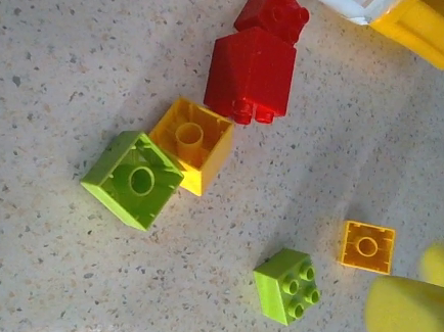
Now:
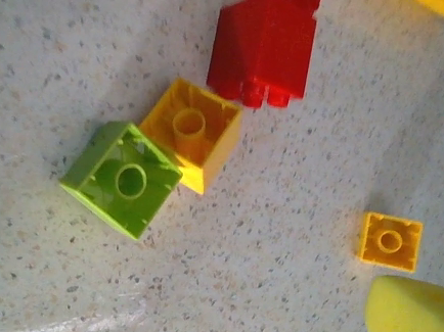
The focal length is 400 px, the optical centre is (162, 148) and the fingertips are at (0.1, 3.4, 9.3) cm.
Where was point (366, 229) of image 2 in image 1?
[345, 236]
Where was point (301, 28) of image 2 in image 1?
[283, 56]
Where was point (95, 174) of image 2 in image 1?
[113, 173]
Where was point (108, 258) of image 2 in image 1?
[119, 250]
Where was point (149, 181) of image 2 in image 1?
[156, 182]
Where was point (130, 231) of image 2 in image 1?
[140, 222]
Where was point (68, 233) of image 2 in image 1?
[86, 226]
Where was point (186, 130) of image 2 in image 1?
[187, 140]
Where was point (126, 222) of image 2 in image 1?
[137, 214]
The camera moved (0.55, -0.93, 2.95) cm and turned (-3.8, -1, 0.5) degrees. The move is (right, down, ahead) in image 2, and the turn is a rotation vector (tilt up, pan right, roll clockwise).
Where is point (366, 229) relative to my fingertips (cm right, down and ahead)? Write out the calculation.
Same point in image 1: (345, 236)
Lens distortion: small
Corrected for the turn = (345, 236) rotated by (3.8, 1, -0.5) degrees = (352, 208)
Disparity in y = 208 - 229 = -21 px
Pixels from centre = 208 - 148 = 60 px
Depth = (focal length * move down - pixels from centre * move ahead) / disparity = (400 * (-0.93) - 60 * 2.95) / (-21) = (-372 - 177) / (-21) = -549 / (-21) = 26.1 cm
Right of the camera = (x - centre x) * depth / focal length = (366 - 162) * 26.1 / 400 = 13.3 cm
Down from the camera = (y - centre y) * depth / focal length = (229 - 148) * 26.1 / 400 = 5.3 cm
From the fingertips = (right, down, depth) - fingertips = (13.3, 5.3, 26.1) - (0.1, 3.4, 9.3) = (13.2, 1.9, 16.8) cm
Would the fingertips close on that exact spot? no
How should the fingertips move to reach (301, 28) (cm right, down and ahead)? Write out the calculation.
Same point in image 1: (283, 56)
Lens distortion: small
Corrected for the turn = (283, 56) rotated by (3.8, 1, -0.5) degrees = (292, 26)
Disparity in x = 292 - 301 = -9 px, too small to triangulate
Estimated depth ≈ 17.4 cm
Right of the camera = (x - centre x) * depth / focal length = (301 - 162) * 17.4 / 400 = 6.0 cm
Down from the camera = (y - centre y) * depth / focal length = (28 - 148) * 17.4 / 400 = -5.2 cm
From the fingertips = (right, down, depth) - fingertips = (6.0, -5.2, 17.4) - (0.1, 3.4, 9.3) = (5.9, -8.6, 8.1) cm
Would the fingertips close on that exact spot? no
